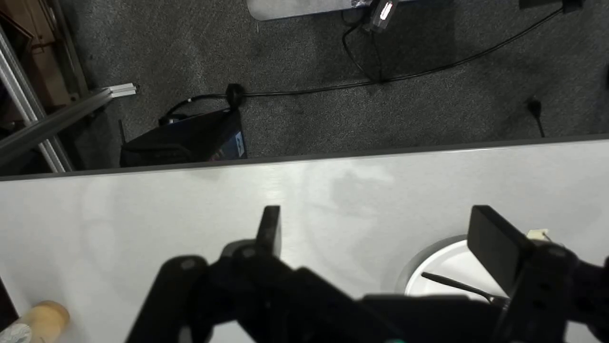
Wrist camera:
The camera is 48 centimetres above the tabletop.
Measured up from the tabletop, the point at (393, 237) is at 0 centimetres.
